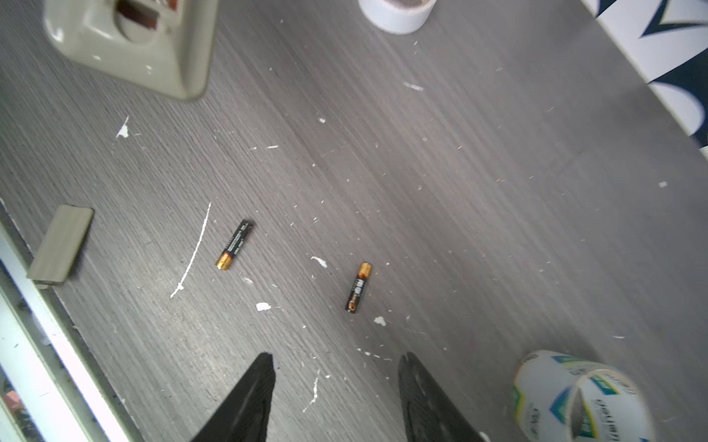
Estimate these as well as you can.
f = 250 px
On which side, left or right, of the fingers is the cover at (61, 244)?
left
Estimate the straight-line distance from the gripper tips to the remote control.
about 0.133 meters
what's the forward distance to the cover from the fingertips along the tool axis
about 0.107 meters
